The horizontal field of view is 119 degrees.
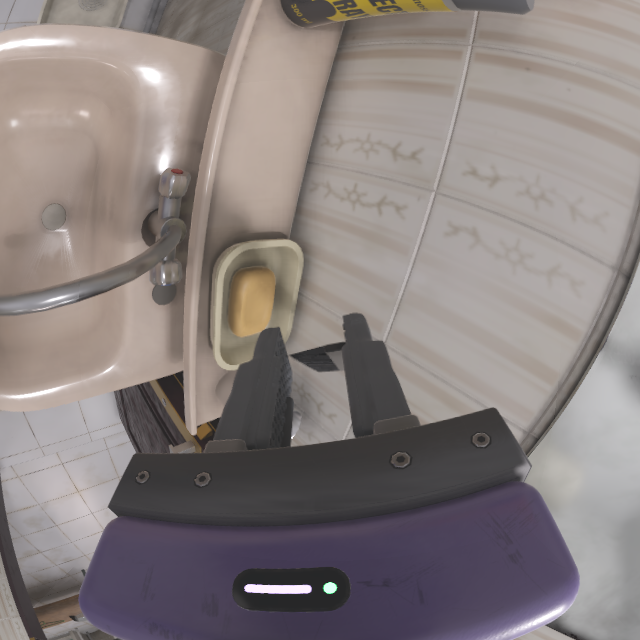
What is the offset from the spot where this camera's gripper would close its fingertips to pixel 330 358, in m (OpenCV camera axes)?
(0.008, 0.009, 0.018)

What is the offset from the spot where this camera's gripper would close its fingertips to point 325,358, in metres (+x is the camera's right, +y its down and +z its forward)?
(0.005, 0.009, 0.015)

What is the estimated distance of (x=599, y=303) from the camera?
15.7cm

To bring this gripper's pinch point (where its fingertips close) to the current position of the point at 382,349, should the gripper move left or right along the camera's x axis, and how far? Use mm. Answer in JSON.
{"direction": "right", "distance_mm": 25}

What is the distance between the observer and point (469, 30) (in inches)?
6.37

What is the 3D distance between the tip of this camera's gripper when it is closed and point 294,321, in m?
0.23

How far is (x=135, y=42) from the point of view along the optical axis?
0.728 ft

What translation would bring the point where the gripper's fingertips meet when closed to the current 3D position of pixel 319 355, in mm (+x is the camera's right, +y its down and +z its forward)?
(2, 5, 0)

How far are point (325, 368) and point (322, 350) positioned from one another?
9.7 cm

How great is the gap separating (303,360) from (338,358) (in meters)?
0.02

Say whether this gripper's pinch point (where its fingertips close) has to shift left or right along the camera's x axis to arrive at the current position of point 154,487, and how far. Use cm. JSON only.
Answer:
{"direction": "left", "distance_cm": 3.7}

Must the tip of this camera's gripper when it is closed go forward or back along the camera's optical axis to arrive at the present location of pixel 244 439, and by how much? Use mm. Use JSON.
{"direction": "back", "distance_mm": 71}

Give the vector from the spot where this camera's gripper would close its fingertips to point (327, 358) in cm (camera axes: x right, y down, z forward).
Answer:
(0.6, 0.9, 1.5)

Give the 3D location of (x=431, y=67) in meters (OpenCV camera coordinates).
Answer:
(0.101, -0.228, 0.198)

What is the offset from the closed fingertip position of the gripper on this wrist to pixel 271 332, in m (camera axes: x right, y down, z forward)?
(-0.021, -0.007, -0.010)

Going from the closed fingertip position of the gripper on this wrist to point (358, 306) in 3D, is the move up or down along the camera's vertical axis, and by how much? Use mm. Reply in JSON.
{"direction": "up", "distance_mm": 26}

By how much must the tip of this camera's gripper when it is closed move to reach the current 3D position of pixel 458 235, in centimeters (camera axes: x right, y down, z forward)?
(11.4, -8.1, 7.3)

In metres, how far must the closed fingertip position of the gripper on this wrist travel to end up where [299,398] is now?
0.26

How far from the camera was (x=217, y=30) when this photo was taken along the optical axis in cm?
39.7
